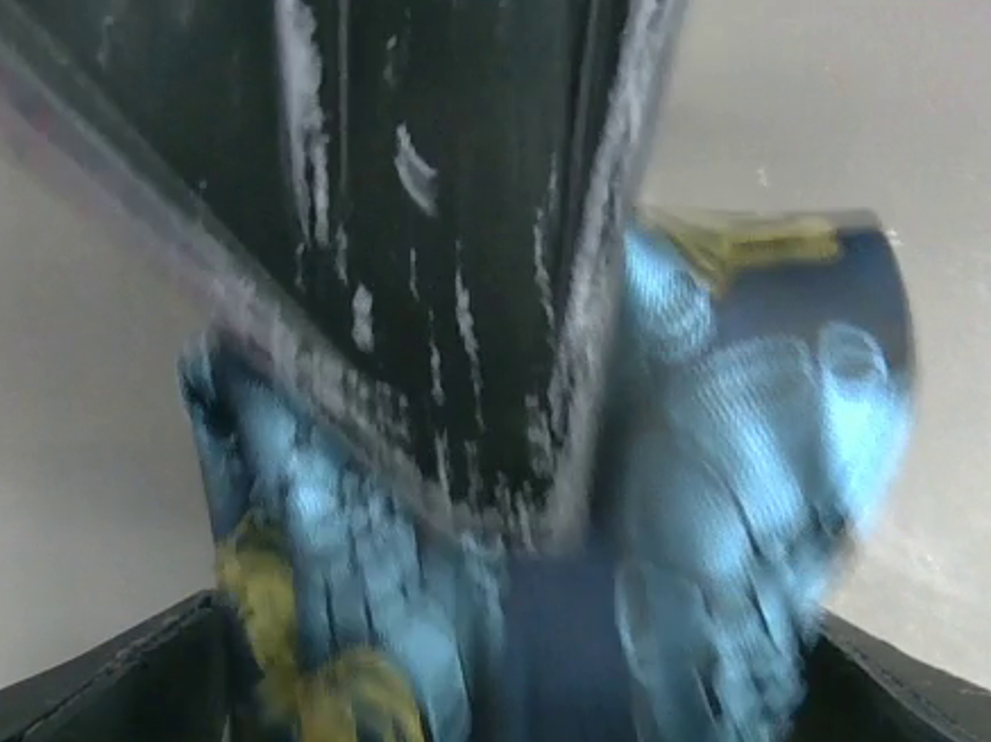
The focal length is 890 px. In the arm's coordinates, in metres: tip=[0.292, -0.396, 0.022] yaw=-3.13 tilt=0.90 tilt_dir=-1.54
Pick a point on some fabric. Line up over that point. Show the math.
Fabric: pixel (466, 713)
Spot straight below the gripper: (491, 612)
Offset right in the picture ≈ -0.001 m
Offset up in the picture ≈ -0.006 m
Picture right, in the arm's axes = (cos(yaw), sin(yaw)) = (cos(-3.13), sin(-3.13)) = (-1.000, -0.012)
Picture up, in the arm's axes = (-sin(yaw), cos(yaw)) = (0.012, -1.000)
Move = offset right × picture right + offset up × picture up = -0.001 × (-1.000, -0.012) + (-0.006) × (0.012, -1.000) = (0.001, 0.006) m
Target = tip + move = (0.292, -0.396) + (0.001, 0.006) = (0.293, -0.390) m
Length of the move = √(0.001² + 0.006²) = 0.006 m
Lined up before the move (within 0.02 m)? 0.006 < 0.02, so yes
